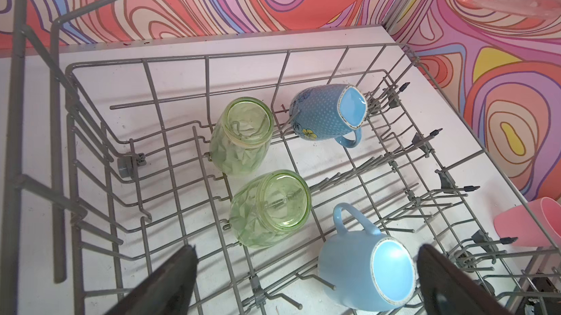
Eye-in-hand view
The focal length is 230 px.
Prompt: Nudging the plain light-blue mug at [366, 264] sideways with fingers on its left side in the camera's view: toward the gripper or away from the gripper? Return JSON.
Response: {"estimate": "away from the gripper"}

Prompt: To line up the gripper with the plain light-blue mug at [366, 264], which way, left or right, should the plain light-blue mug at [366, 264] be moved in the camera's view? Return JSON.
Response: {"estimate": "left"}

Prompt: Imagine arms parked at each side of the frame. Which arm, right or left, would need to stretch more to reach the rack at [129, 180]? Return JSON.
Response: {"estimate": "right"}

